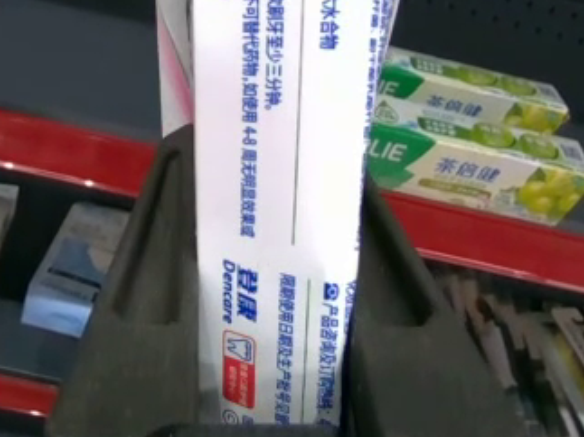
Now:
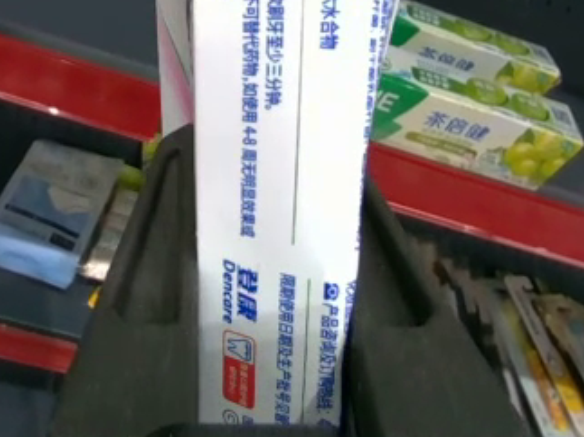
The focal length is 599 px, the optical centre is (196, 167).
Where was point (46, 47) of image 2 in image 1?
[75, 126]
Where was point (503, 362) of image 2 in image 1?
[558, 398]
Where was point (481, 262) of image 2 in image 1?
[525, 295]
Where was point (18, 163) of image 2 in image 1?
[59, 227]
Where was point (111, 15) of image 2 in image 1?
[133, 90]
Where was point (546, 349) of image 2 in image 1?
out of view
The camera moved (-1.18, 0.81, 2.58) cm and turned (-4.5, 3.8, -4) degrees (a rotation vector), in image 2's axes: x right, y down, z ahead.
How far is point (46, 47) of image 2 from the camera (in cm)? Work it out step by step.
Match in image 1: (75, 126)
Lens distortion: small
Without the rotation = (75, 126) rotated by (4.5, -3.8, 4) degrees = (37, 67)
Parallax in y = 67 - 47 = 20 px
Pixels from centre = 67 - 167 = -100 px
Depth = (focal length * move down - pixels from centre * move ahead) / parallax = (599 * 0.81 - (-100) * 2.58) / 20 = (485.19 - (-258)) / 20 = 743.19 / 20 = 37.2 cm
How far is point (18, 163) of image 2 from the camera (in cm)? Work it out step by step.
Match in image 1: (59, 227)
Lens distortion: small
Without the rotation = (59, 227) rotated by (4.5, -3.8, 4) degrees = (15, 169)
Parallax in y = 169 - 163 = 6 px, too small to triangulate
Estimated depth: about 80.0 cm
